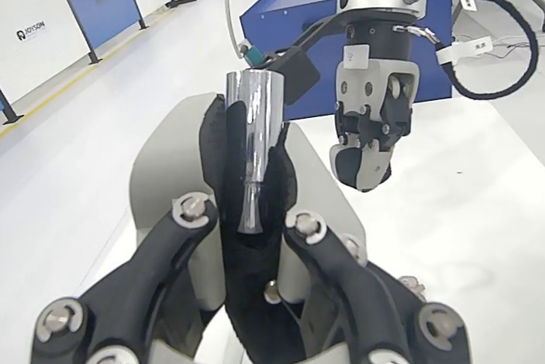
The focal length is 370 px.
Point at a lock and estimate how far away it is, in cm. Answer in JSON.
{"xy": [256, 102], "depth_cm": 11.7}
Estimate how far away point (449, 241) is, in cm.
42.9
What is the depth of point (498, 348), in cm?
31.6
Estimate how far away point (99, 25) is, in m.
4.741
